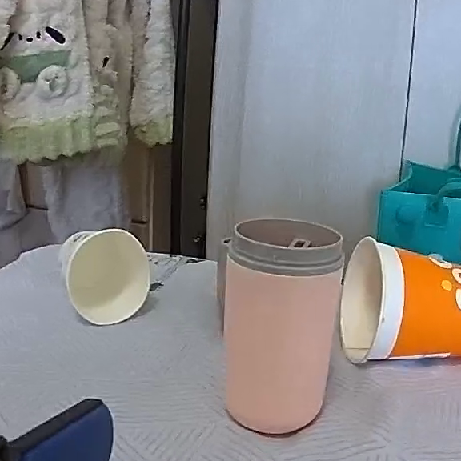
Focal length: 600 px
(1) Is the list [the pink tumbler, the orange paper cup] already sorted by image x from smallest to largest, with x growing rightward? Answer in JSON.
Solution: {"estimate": "yes"}
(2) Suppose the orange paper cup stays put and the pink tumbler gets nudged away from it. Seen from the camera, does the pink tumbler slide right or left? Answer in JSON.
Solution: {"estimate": "left"}
